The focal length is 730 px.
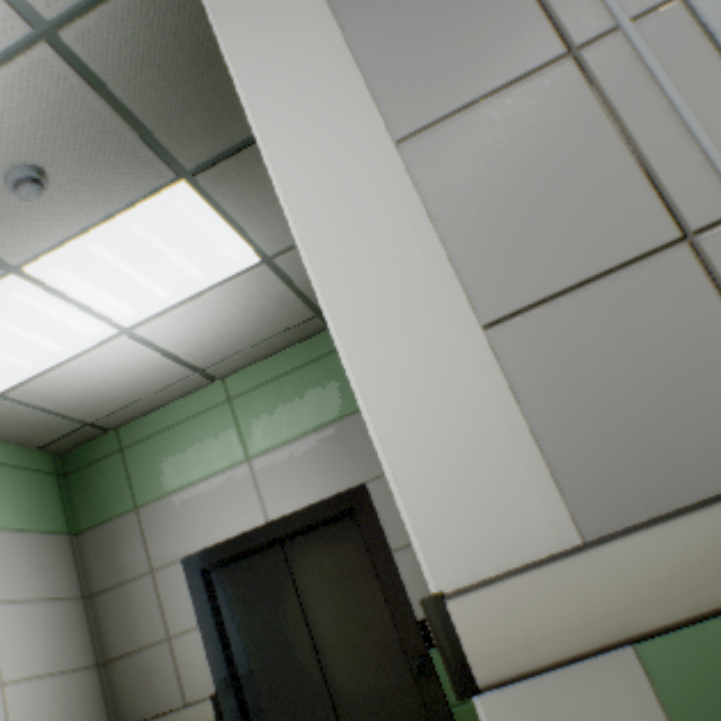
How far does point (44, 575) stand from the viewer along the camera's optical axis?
501 cm

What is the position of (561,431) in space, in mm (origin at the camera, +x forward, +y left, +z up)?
(1457, -381, -139)

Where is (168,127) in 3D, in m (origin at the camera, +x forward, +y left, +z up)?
(3.04, 0.82, 0.98)

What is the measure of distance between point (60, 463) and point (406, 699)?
323cm

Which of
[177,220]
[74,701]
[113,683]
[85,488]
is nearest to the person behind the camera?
[177,220]

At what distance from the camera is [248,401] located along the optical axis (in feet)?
18.1

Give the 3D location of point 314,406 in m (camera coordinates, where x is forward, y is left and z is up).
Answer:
(5.36, 0.36, -0.34)

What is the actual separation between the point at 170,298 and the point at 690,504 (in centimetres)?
346

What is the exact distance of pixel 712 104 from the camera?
5.10 feet

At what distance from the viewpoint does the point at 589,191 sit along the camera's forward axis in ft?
5.16

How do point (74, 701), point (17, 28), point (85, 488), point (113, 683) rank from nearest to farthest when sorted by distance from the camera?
point (17, 28), point (74, 701), point (113, 683), point (85, 488)

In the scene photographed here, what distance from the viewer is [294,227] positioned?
1703mm

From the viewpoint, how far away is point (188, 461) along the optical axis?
5510 mm

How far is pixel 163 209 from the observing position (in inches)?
138

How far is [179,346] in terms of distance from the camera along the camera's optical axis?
486 centimetres

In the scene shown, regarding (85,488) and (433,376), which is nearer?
(433,376)

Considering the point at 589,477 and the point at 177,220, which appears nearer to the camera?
the point at 589,477

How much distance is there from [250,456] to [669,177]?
4.26 metres

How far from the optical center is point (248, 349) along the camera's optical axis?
5329 mm

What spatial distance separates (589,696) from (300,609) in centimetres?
406

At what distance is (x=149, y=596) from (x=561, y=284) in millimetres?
4664

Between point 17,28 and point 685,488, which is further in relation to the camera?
point 17,28

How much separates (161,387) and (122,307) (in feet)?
4.28
